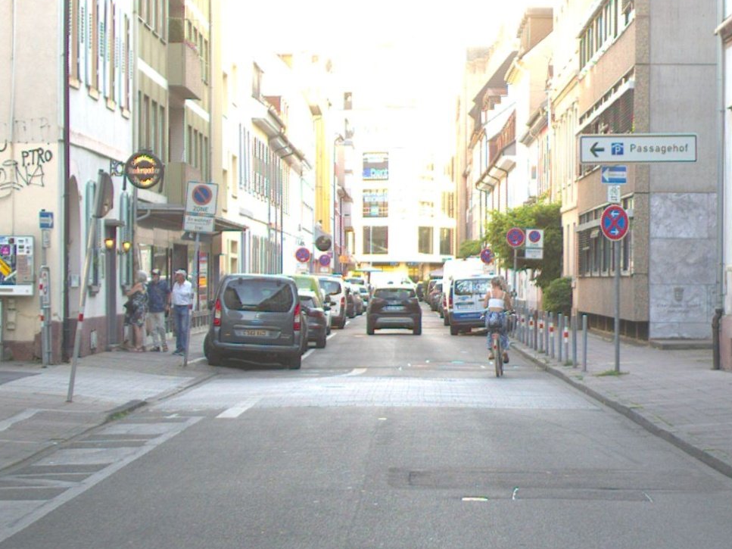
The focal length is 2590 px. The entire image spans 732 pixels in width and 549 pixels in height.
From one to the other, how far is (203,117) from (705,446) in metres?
46.9

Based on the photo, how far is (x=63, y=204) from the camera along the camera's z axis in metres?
45.7

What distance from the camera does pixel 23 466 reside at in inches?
923

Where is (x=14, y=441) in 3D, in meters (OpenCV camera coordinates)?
(-3.61, 1.71, 26.80)

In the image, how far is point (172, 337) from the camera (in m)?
54.9

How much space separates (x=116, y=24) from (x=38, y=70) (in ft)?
18.1

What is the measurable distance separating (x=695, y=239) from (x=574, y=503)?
4337cm

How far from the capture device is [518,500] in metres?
19.2

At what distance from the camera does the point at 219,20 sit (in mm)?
73972

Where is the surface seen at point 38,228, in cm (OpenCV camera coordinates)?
(-573, -81, 4574)

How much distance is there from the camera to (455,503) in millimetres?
18781

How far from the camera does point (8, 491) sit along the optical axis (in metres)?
20.8

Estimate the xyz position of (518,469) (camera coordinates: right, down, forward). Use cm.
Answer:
(130, 166, 2217)

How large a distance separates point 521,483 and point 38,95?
2633cm

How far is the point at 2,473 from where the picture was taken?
22.8m

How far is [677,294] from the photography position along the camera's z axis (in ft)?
203
